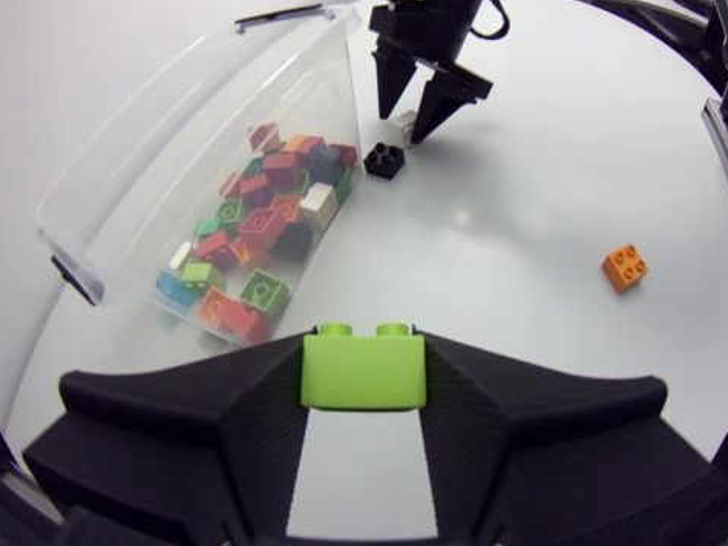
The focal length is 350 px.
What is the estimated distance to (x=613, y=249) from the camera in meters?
0.26

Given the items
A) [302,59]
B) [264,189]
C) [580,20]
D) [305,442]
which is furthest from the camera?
[580,20]

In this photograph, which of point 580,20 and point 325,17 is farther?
point 580,20

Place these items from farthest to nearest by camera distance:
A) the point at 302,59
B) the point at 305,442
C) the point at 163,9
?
the point at 163,9 → the point at 305,442 → the point at 302,59

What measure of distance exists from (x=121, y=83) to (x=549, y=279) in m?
0.64

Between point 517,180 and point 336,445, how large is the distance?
29.6cm

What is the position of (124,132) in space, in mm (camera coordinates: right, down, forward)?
(-217, -122, 240)

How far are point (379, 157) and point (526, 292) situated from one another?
19.9 cm

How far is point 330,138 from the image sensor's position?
27.9 cm

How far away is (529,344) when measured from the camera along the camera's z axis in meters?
0.24

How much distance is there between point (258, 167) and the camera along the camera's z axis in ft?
0.67

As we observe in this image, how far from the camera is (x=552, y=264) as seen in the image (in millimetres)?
270

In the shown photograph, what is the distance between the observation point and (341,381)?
0.09 metres

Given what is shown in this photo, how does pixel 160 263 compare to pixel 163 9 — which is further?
pixel 163 9

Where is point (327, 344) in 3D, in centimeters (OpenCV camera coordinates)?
(-1.0, 1.9, 8.9)

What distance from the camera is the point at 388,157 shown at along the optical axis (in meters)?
0.34

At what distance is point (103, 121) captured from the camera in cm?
39.4

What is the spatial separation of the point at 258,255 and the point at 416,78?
1.220 feet

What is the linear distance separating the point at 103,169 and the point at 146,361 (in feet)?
0.64

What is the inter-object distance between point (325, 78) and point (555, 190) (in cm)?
24.4

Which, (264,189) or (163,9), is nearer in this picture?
(264,189)

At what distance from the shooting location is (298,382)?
0.273 ft

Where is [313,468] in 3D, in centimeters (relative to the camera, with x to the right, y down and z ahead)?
(-3.7, 14.7, 23.0)
